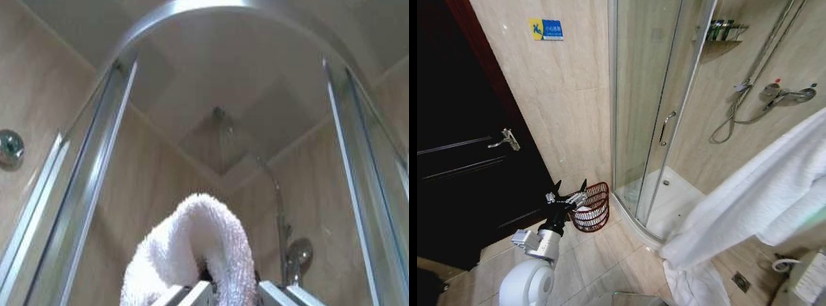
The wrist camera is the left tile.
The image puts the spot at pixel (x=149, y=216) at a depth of 4.1 ft.
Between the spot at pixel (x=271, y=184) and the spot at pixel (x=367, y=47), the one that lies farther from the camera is the spot at pixel (x=271, y=184).
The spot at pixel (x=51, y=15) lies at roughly 4.1 ft from the camera.
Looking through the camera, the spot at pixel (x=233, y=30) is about 3.8 ft away.
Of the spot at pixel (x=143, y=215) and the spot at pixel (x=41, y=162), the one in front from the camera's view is the spot at pixel (x=41, y=162).
